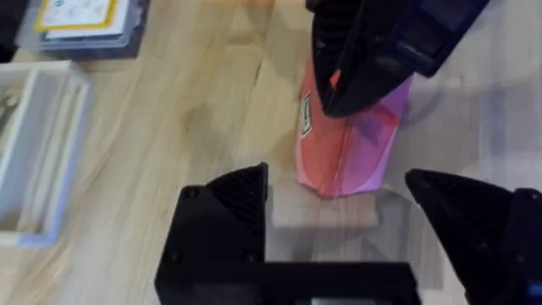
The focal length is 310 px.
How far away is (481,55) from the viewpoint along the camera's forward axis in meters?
0.32

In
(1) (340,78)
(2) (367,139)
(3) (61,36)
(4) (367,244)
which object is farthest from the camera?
(3) (61,36)

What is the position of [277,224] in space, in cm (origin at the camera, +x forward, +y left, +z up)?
(28.7, -0.8, -6.3)

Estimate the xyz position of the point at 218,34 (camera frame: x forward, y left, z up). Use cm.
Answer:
(36.8, 5.9, 14.5)

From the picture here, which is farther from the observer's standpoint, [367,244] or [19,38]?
[19,38]

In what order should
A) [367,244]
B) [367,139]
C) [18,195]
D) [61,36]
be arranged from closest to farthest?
1. [367,139]
2. [367,244]
3. [18,195]
4. [61,36]

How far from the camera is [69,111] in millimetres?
342

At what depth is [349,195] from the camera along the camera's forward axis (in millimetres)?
289

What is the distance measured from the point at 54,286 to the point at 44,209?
7.5cm

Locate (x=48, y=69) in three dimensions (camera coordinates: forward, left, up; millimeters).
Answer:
(326, 233, 92)

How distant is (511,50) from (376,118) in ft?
0.67

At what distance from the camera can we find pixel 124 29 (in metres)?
0.34

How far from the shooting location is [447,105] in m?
0.31

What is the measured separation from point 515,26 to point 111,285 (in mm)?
483

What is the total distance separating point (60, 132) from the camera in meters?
0.33

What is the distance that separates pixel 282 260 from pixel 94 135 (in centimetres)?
24.4

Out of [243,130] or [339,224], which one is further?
[243,130]

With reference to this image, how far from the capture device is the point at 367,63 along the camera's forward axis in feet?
0.48

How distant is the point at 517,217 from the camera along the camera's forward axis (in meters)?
0.12

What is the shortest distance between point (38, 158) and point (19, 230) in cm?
7.2

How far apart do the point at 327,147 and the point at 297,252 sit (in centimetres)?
10.1

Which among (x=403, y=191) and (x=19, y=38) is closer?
(x=403, y=191)

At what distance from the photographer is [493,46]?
323 mm
